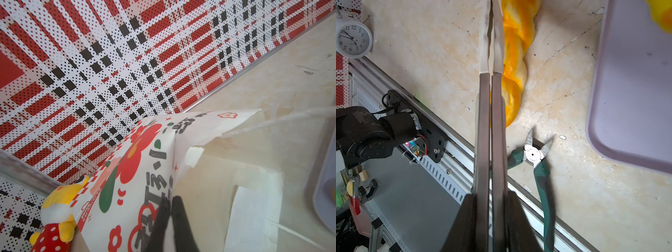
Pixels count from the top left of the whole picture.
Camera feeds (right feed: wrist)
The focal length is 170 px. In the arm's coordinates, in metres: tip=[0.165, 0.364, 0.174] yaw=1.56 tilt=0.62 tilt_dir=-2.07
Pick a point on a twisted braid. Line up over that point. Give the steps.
Twisted braid: at (517, 40)
Spot straight below the gripper: (549, 127)
Offset right in the picture ~ -0.037 m
Offset up in the picture ~ 0.106 m
Picture right, in the arm's axes = (cos(yaw), sin(yaw)) = (cos(1.56), sin(1.56)) = (0.011, 1.000)
Picture up, in the arm's axes = (-sin(yaw), cos(yaw)) = (-1.000, 0.011)
Move = offset right * picture right + offset up * picture up = -0.037 * (0.011, 1.000) + 0.106 * (-1.000, 0.011) = (-0.106, -0.036) m
New position = tip + move = (0.165, 0.364) + (-0.106, -0.036) = (0.059, 0.328) m
Distance to move = sqrt((-0.106)**2 + (-0.036)**2) = 0.112 m
Lined up already (within 0.02 m)? 0.112 >= 0.02, so no
